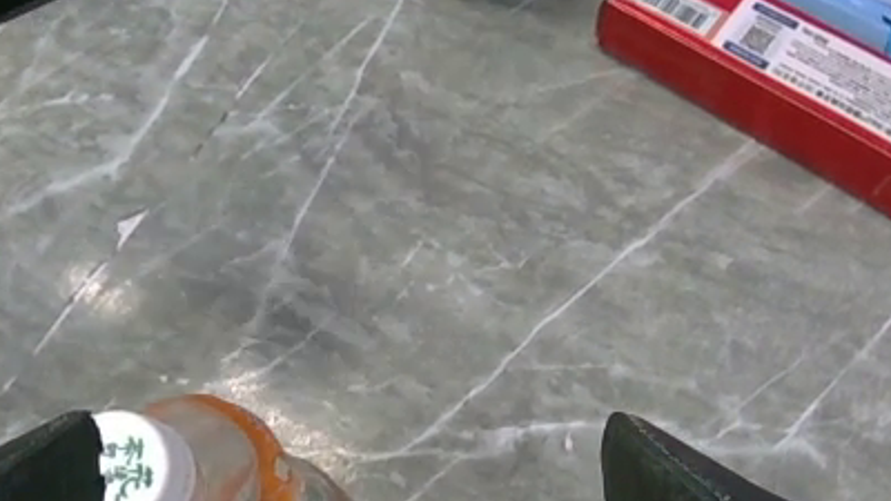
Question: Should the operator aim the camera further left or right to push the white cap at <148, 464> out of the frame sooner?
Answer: Right

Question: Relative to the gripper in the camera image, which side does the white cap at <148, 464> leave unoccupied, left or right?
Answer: Right

